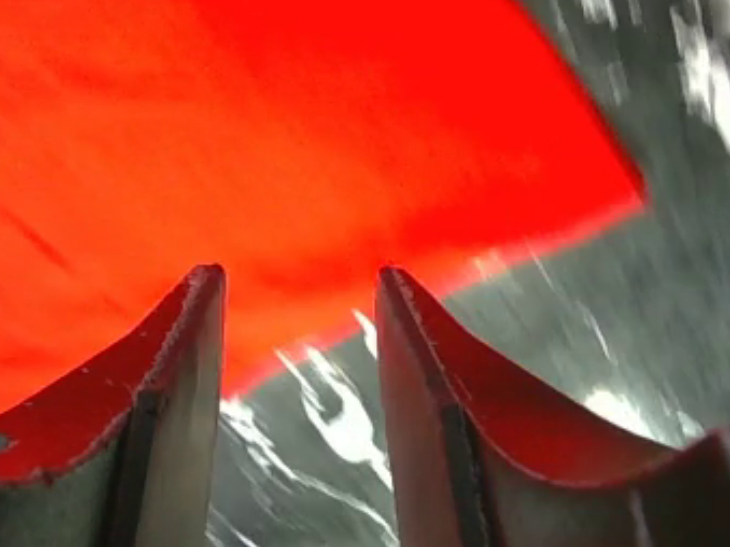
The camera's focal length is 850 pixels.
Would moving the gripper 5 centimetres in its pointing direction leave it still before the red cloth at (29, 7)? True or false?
True
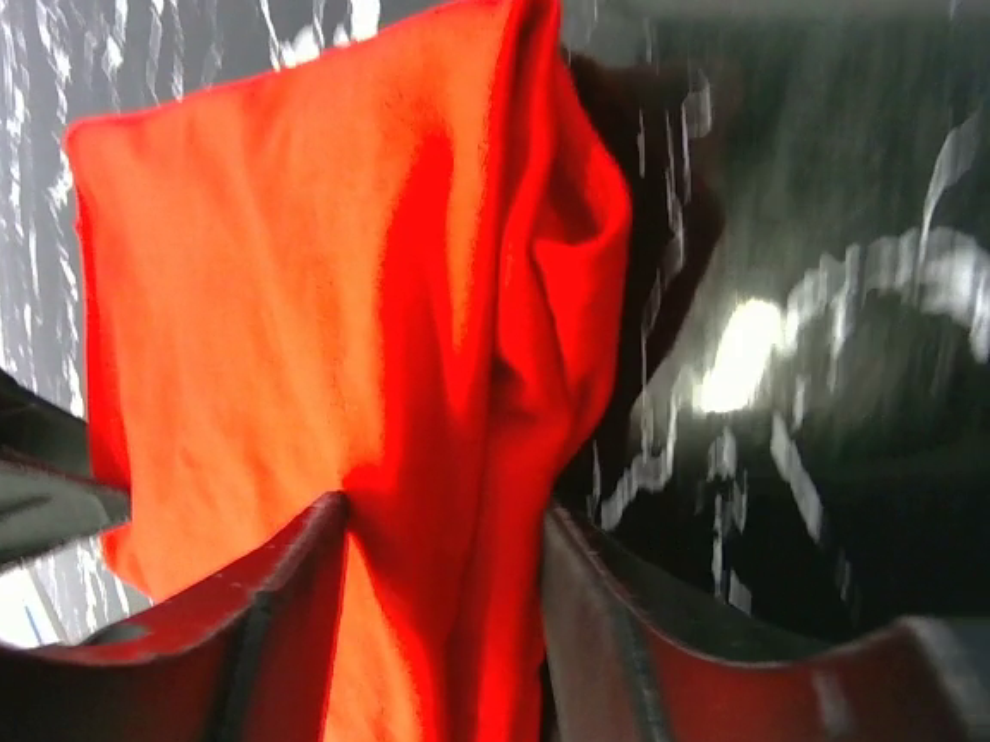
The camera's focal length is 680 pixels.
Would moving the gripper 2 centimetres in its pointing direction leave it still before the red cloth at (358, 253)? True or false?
True
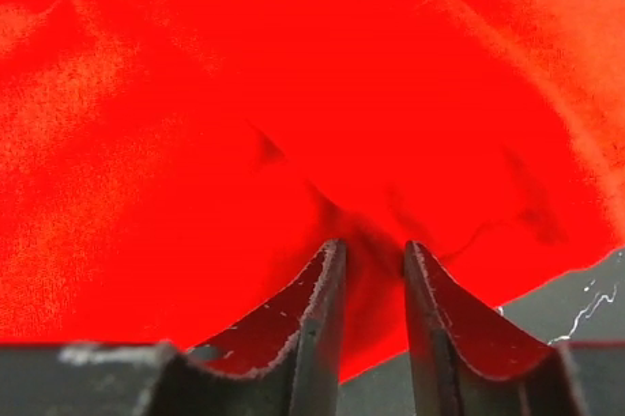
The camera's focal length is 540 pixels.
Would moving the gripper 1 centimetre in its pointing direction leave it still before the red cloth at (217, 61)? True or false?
True
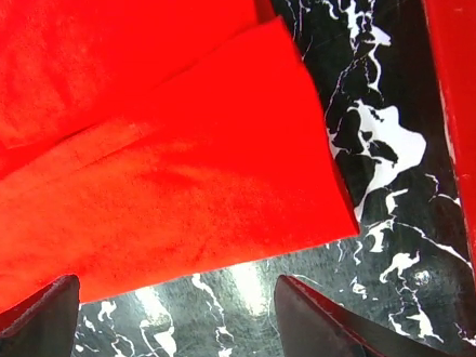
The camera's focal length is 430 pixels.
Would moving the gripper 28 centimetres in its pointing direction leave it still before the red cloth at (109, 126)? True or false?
False
